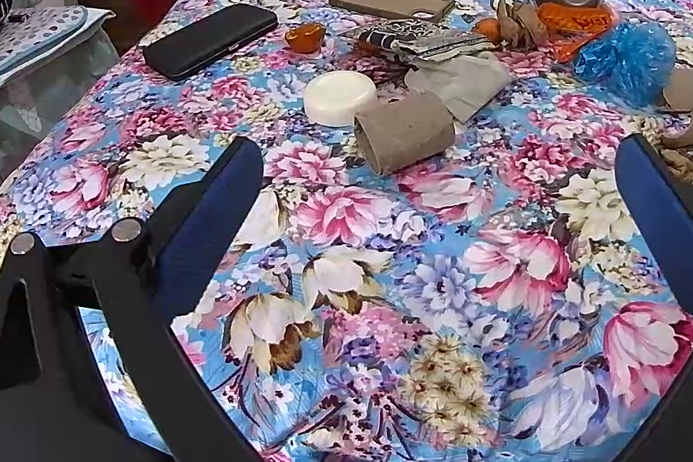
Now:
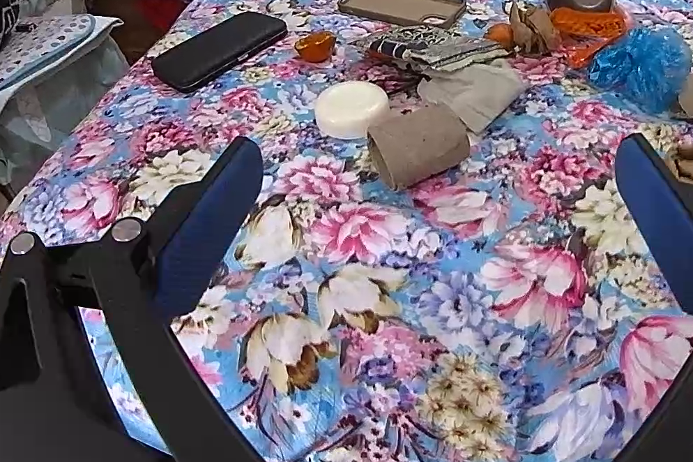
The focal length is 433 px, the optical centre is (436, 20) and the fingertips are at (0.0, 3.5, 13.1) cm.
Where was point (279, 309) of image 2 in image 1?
[264, 289]
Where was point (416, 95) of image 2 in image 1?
[403, 86]
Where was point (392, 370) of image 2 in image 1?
[375, 350]
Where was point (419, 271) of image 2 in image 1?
[403, 254]
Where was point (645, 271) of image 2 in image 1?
[628, 257]
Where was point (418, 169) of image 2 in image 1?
[404, 156]
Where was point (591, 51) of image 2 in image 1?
[577, 46]
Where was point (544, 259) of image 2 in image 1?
[528, 244]
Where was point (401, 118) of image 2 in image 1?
[388, 107]
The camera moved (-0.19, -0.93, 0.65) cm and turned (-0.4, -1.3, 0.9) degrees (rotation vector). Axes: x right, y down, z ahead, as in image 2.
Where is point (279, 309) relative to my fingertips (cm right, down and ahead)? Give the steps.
Match in image 1: (264, 289)
Lens distortion: too large to triangulate
Depth by eye ≈ 17.2 cm
Right of the camera ≈ -7.9 cm
Down from the camera ≈ 14.6 cm
Offset = (right, down, depth) - fingertips = (-7.9, 14.6, 17.2) - (0.0, 3.5, 13.1) = (-7.9, 11.1, 4.1) cm
Would closing now pinch that exact spot? no
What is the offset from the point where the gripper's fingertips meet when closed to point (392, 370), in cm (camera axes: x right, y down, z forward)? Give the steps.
Match in image 1: (375, 350)
Lens distortion: too large to triangulate
Depth by eye ≈ 14.5 cm
Right of the camera ≈ -1.9 cm
Down from the camera ≈ 15.6 cm
Offset = (right, down, depth) - fingertips = (-1.9, 15.6, 14.5) - (0.0, 3.5, 13.1) = (-1.9, 12.1, 1.4) cm
Would closing now pinch that exact spot? no
